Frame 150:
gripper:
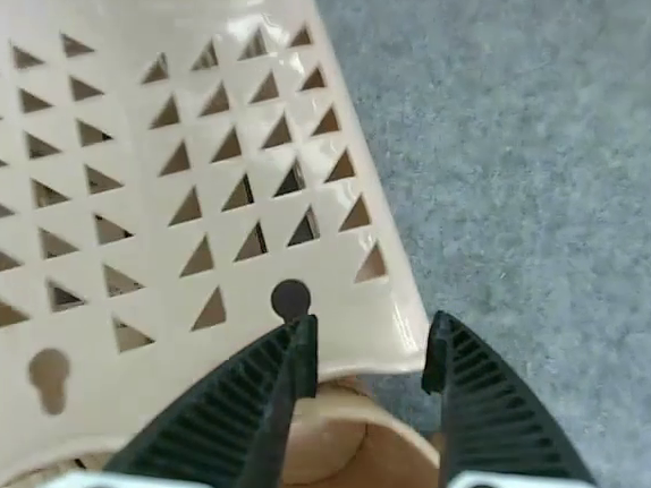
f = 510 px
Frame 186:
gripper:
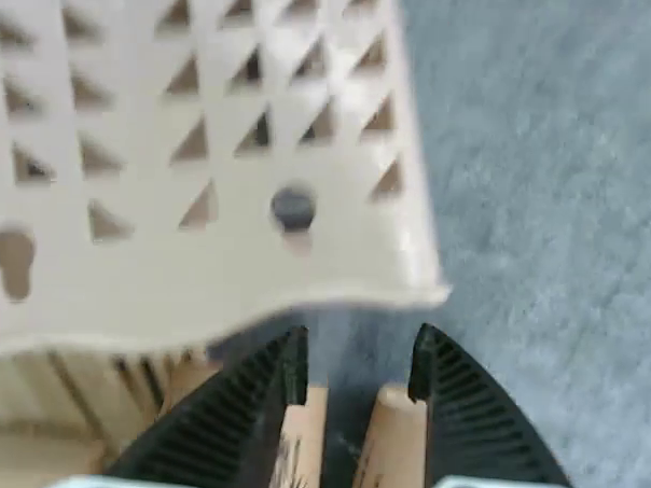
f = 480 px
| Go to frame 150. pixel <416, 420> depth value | 214mm |
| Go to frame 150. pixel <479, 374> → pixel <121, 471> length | 67mm |
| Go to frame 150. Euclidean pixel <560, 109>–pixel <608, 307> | 93mm |
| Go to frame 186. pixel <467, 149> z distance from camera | 201mm |
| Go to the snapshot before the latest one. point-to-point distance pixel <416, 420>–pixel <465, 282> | 62mm |
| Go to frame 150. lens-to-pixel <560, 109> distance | 233mm |
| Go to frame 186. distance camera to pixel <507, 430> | 89mm |
